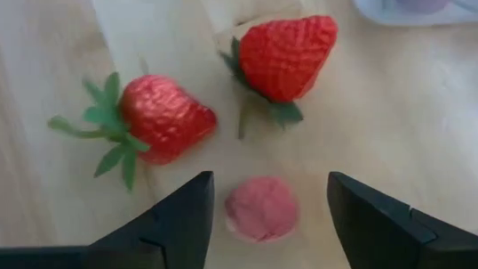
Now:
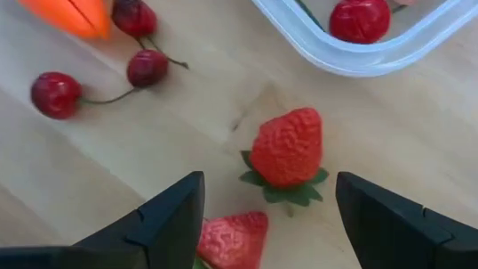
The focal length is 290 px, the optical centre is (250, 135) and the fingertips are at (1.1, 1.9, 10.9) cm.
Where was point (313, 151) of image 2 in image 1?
[313, 67]
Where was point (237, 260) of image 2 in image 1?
[162, 119]
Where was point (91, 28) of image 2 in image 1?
out of view
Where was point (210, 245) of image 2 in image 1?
[143, 89]
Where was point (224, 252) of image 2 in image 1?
[152, 102]
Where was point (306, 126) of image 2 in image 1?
[321, 31]
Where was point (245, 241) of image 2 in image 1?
[182, 112]
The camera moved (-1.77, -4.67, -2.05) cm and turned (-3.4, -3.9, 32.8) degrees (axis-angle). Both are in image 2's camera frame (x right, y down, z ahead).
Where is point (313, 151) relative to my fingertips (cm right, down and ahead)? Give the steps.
Match in image 1: (313, 67)
Lens distortion: small
Without the rotation = (313, 67) rotated by (3.4, 3.9, -32.8) degrees = (281, 19)
Parallax in y = 19 - 151 = -132 px
Pixels from centre = 19 - 135 = -116 px
Depth = (focal length * move down - pixels from centre * move ahead) / parallax = (290 * (-4.67) - (-116) * (-2.05)) / (-132) = (-1354.3 - 237.8) / (-132) = -1592.1 / (-132) = 12.1 cm
Right of the camera = (x - centre x) * depth / focal length = (313 - 250) * 12.1 / 290 = 2.6 cm
Down from the camera = (y - centre y) * depth / focal length = (151 - 135) * 12.1 / 290 = 0.7 cm
From the fingertips = (right, down, depth) - fingertips = (2.6, 0.7, 12.1) - (1.1, 1.9, 10.9) = (1.5, -1.2, 1.2) cm
If I closed now, would that point be between the fingertips? maybe
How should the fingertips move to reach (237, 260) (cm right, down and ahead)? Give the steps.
Match in image 1: (162, 119)
Lens distortion: small
Without the rotation = (162, 119) rotated by (3.4, 3.9, -32.8) degrees = (183, 147)
Parallax in y = 147 - 260 = -113 px
Pixels from centre = 147 - 135 = 12 px
Depth = (focal length * move down - pixels from centre * move ahead) / parallax = (290 * (-4.67) - 12 * (-2.05)) / (-113) = (-1354.3 - (-24.6)) / (-113) = -1329.7 / (-113) = 11.8 cm
Right of the camera = (x - centre x) * depth / focal length = (237 - 250) * 11.8 / 290 = -0.5 cm
Down from the camera = (y - centre y) * depth / focal length = (260 - 135) * 11.8 / 290 = 5.1 cm
From the fingertips = (right, down, depth) - fingertips = (-0.5, 5.1, 11.8) - (1.1, 1.9, 10.9) = (-1.6, 3.2, 0.9) cm
If I closed now, would that point be between the fingertips? no
